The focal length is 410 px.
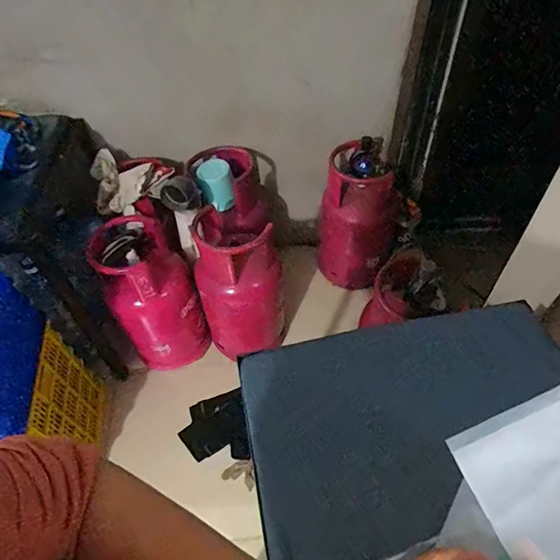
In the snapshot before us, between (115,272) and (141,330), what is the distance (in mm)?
309

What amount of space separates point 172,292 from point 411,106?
113.2cm

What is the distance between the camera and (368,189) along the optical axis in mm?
1605

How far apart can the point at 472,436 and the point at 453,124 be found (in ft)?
5.144

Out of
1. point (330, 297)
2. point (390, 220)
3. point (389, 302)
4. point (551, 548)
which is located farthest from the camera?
point (330, 297)

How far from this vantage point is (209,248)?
1233 mm

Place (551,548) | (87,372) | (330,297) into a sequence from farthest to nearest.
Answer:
(330,297) > (87,372) > (551,548)

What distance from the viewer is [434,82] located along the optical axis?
151.1 cm

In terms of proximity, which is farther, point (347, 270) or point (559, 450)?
point (347, 270)

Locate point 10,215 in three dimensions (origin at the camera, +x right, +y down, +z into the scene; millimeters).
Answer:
(-728, -175, 1119)

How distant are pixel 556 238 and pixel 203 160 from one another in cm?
112.9

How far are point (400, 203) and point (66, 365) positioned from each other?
1382 mm

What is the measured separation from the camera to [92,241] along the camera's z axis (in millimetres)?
1340

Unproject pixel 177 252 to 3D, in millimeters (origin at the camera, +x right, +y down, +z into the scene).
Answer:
(-356, -97, 1446)

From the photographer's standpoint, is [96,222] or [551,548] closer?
[551,548]

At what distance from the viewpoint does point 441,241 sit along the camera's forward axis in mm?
1818

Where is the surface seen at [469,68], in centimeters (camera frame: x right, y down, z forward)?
(64.7, -72.3, 141.8)

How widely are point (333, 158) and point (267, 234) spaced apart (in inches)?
21.36

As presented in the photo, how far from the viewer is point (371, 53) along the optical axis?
153.4 centimetres

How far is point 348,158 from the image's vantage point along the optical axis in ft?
5.078

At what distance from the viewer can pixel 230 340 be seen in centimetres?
153.6

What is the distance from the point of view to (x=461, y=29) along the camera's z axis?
1359mm

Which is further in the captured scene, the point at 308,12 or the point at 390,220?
the point at 390,220
